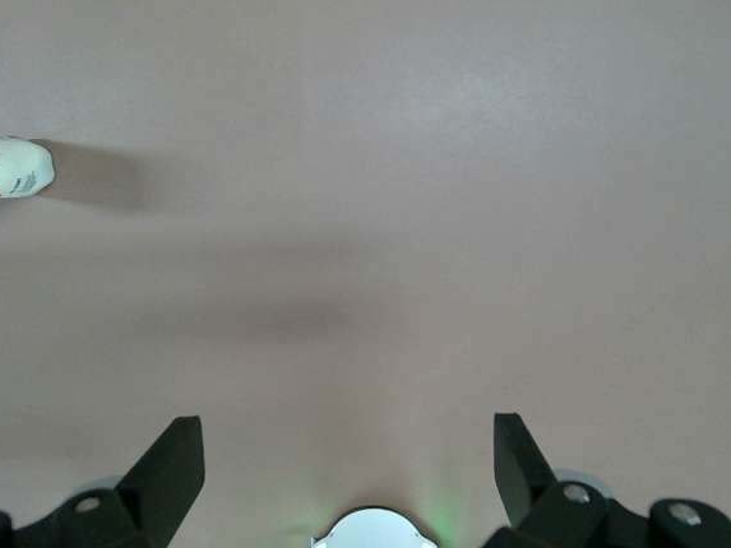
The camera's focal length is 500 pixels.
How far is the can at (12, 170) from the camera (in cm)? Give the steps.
Physical size ~ 7.1 cm
Endpoints: (12, 138), (12, 198)
Apparent size = 198 - 138 = 60 px
Distance from the camera = focal length * physical size / apparent size = 500 * 7.1 / 60 = 59.2 cm
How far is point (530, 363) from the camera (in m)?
0.691
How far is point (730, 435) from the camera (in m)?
0.707
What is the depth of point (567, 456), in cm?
71.8
